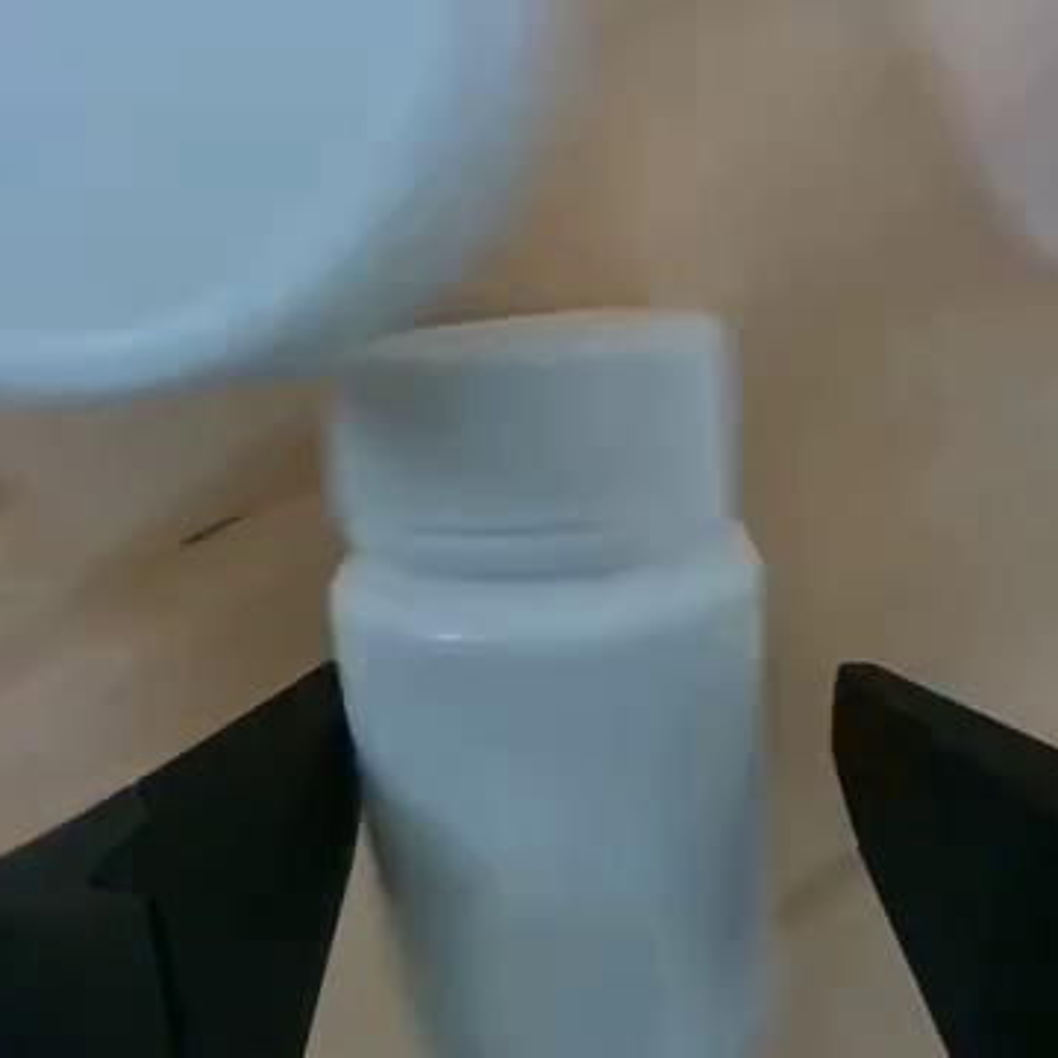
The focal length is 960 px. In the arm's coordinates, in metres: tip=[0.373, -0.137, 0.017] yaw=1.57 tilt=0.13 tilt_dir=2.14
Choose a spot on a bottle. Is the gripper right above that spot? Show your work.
Bottle: at (551, 577)
Going straight down, the gripper lands at: (604, 706)
Error right in the picture ≈ -0.009 m
Error up in the picture ≈ 0.023 m
Picture right, in the arm's axes = (cos(yaw), sin(yaw)) = (cos(1.57), sin(1.57)) = (0.001, 1.000)
Picture up, in the arm's axes = (-sin(yaw), cos(yaw)) = (-1.000, 0.001)
Move = error right · picture right + error up · picture up = -0.009 · (0.001, 1.000) + 0.023 · (-1.000, 0.001) = (-0.023, -0.009) m
Target = tip + move = (0.373, -0.137) + (-0.023, -0.009) = (0.350, -0.146) m
Length of the move = √((-0.023)² + (-0.009)²) = 0.025 m
Lined up (within 0.02 m)? 0.025 ≥ 0.02, so no
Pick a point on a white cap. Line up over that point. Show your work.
White cap: at (530, 430)
Going straight down, the gripper lands at: (604, 706)
Error right in the picture ≈ -0.011 m
Error up in the picture ≈ 0.035 m
Picture right, in the arm's axes = (cos(yaw), sin(yaw)) = (cos(1.57), sin(1.57)) = (0.001, 1.000)
Picture up, in the arm's axes = (-sin(yaw), cos(yaw)) = (-1.000, 0.001)
Move = error right · picture right + error up · picture up = -0.011 · (0.001, 1.000) + 0.035 · (-1.000, 0.001) = (-0.035, -0.011) m
Target = tip + move = (0.373, -0.137) + (-0.035, -0.011) = (0.338, -0.148) m
Length of the move = √((-0.035)² + (-0.011)²) = 0.037 m
Lined up before moving (within 0.02 m)? 0.037 ≥ 0.02, so no
